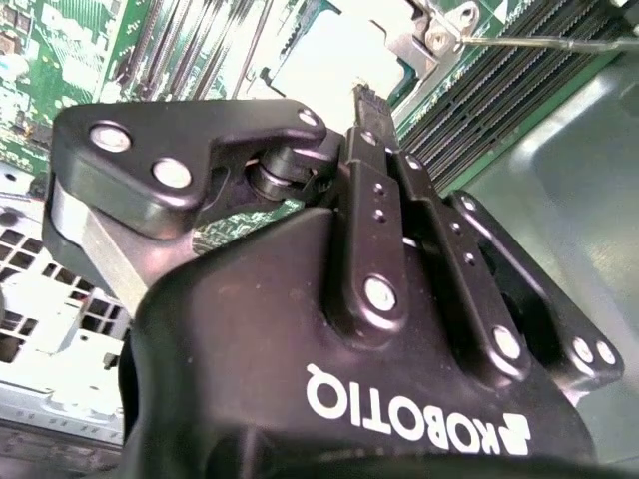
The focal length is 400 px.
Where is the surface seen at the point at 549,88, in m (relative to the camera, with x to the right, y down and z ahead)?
(0.100, -0.065, 0.170)

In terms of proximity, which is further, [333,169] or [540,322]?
[333,169]

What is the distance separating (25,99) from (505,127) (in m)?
0.226

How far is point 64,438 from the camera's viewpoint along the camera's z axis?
265 millimetres

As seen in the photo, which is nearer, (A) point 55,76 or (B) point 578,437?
(B) point 578,437

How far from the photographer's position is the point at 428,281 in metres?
0.082

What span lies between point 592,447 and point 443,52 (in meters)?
0.145

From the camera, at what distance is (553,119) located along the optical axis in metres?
0.182

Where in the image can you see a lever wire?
(539, 42)

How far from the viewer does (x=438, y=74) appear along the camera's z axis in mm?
169

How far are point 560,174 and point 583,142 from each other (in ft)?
0.052

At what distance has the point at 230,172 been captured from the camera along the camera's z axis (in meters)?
0.095

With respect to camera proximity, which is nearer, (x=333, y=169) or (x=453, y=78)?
(x=333, y=169)

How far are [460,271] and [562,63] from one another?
0.454ft

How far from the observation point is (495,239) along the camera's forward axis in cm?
10.3

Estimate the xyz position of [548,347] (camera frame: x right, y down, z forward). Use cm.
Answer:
(4.8, 2.3, 8.2)

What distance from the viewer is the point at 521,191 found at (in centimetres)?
18.1

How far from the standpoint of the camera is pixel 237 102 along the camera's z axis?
9.7 centimetres
